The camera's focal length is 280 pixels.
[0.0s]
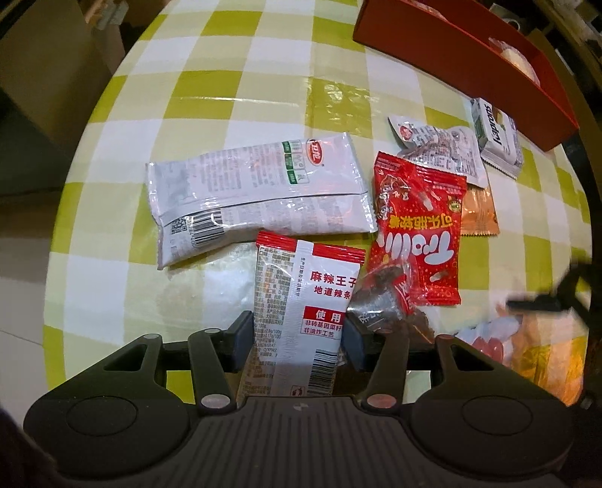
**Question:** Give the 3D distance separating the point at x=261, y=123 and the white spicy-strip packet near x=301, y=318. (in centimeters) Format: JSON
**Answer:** {"answer_cm": 14.0}

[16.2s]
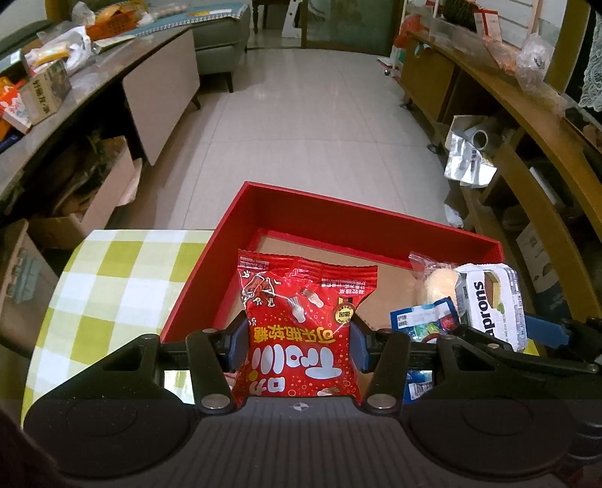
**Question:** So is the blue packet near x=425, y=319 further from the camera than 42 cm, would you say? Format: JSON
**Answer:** {"answer": false}

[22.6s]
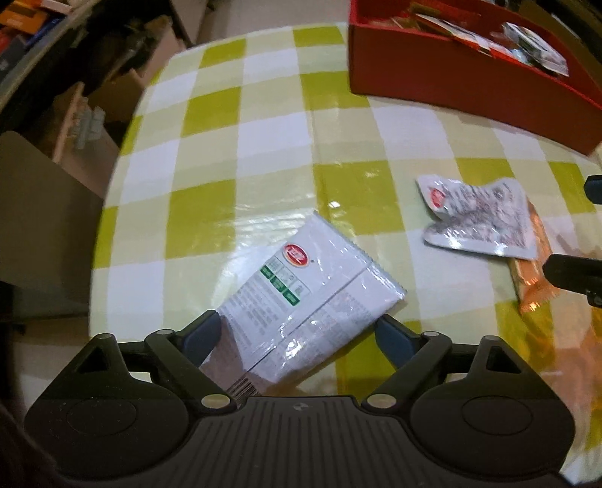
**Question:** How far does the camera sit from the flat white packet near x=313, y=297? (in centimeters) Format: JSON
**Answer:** {"answer_cm": 14.5}

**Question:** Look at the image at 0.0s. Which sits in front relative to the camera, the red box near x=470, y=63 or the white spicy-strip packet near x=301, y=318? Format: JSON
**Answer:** {"answer": "white spicy-strip packet"}

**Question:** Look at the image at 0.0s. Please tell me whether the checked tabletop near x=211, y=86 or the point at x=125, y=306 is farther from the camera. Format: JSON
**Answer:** {"answer": "checked tabletop near x=211, y=86"}

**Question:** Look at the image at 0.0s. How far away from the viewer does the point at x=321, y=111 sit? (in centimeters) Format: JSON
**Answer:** {"answer_cm": 19.7}

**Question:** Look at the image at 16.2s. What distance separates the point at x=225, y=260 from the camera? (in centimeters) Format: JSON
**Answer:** {"answer_cm": 26.3}

